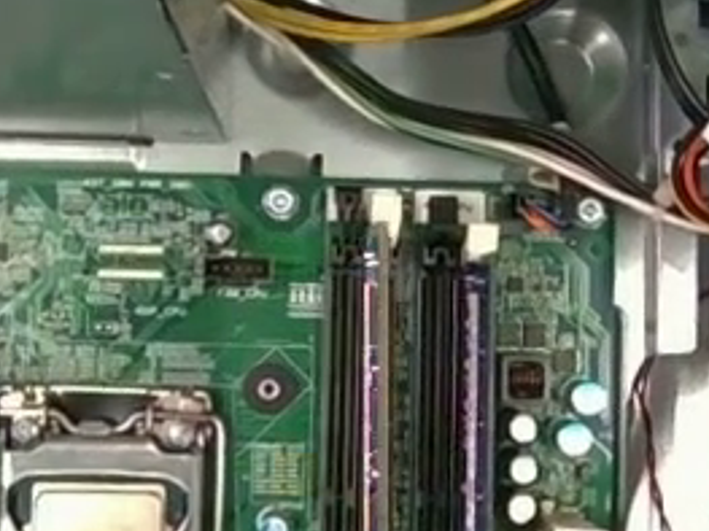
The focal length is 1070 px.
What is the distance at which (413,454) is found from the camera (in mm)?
243

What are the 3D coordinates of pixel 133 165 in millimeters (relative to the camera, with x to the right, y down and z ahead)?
(-53, -24, 255)

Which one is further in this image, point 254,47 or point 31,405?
point 254,47

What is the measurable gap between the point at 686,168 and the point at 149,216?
12.1cm

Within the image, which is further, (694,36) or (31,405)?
(694,36)

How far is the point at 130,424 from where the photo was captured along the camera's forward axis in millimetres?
244

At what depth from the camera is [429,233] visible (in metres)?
0.241

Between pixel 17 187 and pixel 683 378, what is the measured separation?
16.9 centimetres

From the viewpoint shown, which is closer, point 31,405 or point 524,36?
point 31,405

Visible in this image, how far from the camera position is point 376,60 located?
263 mm

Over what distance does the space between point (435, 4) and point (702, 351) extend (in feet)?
0.358

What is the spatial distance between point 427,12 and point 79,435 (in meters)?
0.132

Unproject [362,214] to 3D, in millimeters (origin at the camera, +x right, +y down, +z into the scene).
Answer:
(2, -12, 245)

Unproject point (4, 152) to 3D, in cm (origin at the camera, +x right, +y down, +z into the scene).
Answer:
(-8.4, -2.7, 25.3)

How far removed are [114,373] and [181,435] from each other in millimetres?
21

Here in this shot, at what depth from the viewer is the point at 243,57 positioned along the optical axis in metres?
0.262

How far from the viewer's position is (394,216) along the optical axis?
0.236m

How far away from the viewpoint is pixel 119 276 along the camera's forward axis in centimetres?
24.8

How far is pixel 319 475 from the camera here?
247 millimetres

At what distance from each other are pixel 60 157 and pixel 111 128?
0.019 m

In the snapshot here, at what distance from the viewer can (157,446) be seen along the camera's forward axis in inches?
9.56
